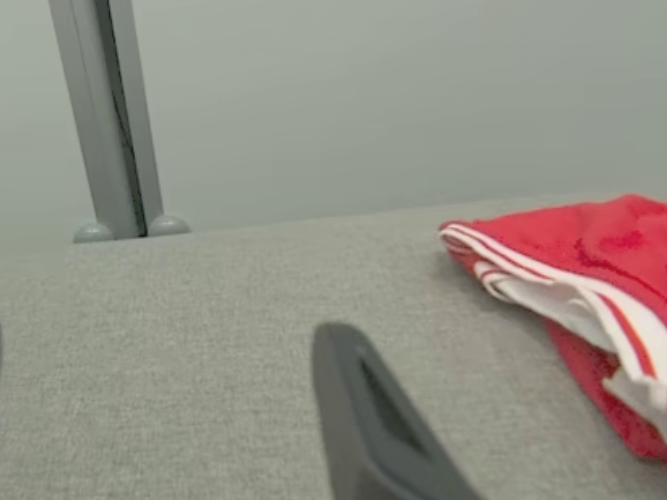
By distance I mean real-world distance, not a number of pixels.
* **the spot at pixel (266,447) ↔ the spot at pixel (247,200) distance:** 47.5 cm
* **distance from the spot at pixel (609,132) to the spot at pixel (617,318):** 48.4 cm
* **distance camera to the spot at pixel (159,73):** 65.3 cm
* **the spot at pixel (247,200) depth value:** 71.3 cm
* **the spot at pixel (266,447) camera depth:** 25.5 cm
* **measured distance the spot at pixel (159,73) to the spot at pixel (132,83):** 2.6 cm
